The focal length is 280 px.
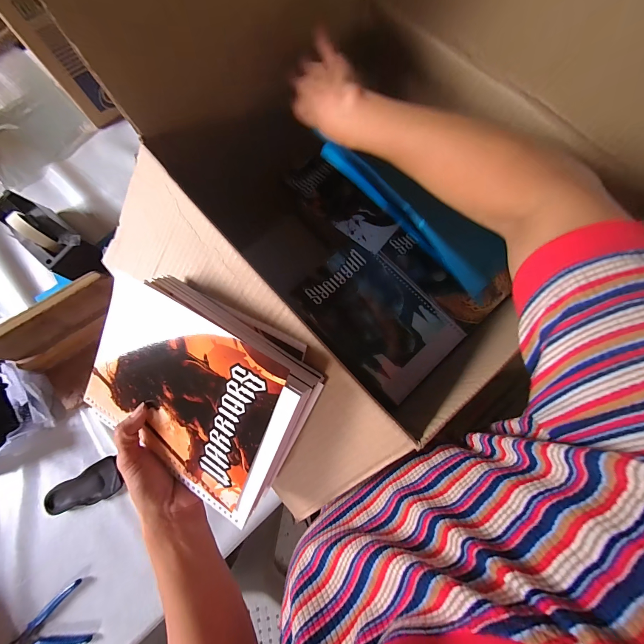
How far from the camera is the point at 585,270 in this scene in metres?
0.16

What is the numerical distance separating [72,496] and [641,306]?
2.407 ft

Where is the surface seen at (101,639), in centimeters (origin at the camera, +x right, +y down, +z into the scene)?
(-33.7, 48.4, 43.1)

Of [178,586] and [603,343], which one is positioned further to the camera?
[178,586]

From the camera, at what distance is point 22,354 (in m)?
0.47

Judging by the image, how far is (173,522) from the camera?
0.26 m

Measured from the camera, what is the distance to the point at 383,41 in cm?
37.1

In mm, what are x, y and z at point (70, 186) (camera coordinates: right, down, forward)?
(-562, -303, 632)

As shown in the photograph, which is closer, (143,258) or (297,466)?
(297,466)

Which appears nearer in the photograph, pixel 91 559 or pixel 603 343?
pixel 603 343

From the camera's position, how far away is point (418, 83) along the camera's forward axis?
1.226 feet

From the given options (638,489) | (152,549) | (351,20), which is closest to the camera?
(638,489)

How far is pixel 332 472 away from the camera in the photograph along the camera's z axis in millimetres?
271

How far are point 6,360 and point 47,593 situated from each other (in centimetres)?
37.5

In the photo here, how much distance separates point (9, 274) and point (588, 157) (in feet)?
3.17

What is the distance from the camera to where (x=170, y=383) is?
261 millimetres

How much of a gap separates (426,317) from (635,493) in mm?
312

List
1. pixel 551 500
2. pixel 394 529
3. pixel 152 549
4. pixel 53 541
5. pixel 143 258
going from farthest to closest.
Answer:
pixel 53 541, pixel 143 258, pixel 152 549, pixel 394 529, pixel 551 500

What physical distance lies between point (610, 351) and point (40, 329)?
0.68m

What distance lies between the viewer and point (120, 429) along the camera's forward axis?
0.26 metres

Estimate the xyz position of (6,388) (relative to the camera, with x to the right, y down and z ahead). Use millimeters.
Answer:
(-514, 108, 460)

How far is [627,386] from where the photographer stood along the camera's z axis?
0.456ft

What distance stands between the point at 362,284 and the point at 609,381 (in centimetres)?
32.1
